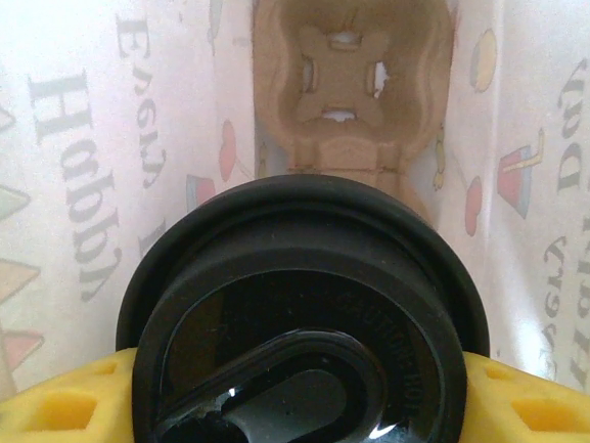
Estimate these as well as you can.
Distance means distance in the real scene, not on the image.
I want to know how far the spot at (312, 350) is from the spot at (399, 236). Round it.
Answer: 0.03 m
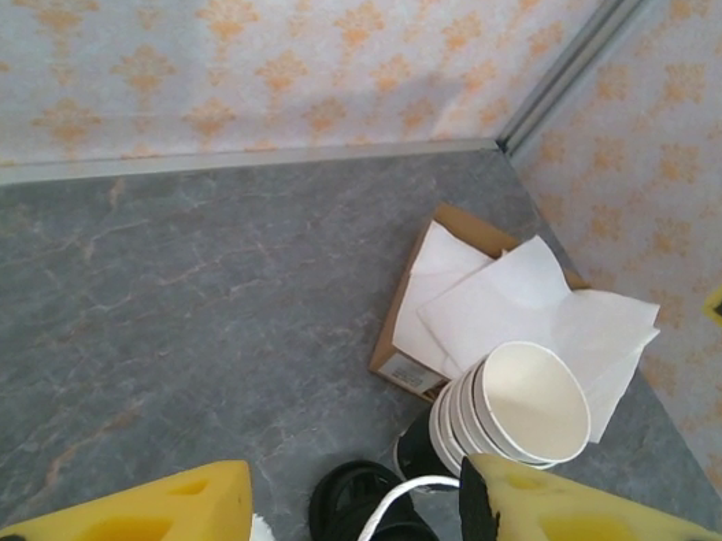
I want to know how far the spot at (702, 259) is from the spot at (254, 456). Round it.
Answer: 0.58 m
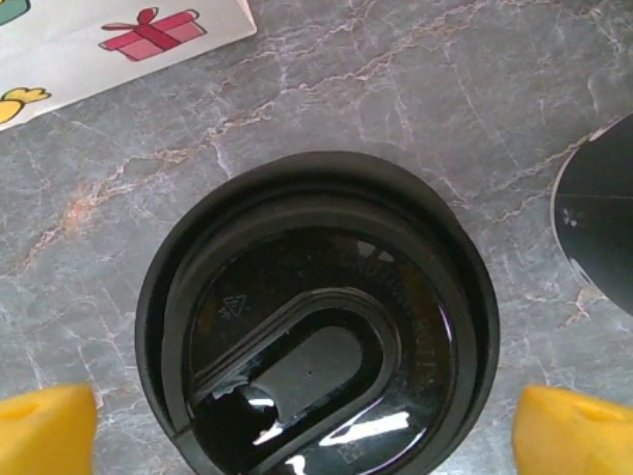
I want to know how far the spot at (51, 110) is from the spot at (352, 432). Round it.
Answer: 0.17 m
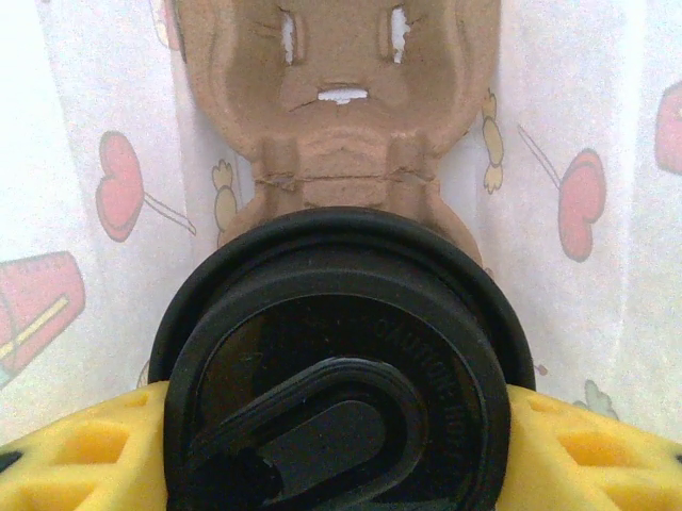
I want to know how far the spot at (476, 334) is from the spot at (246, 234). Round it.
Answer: 0.05 m
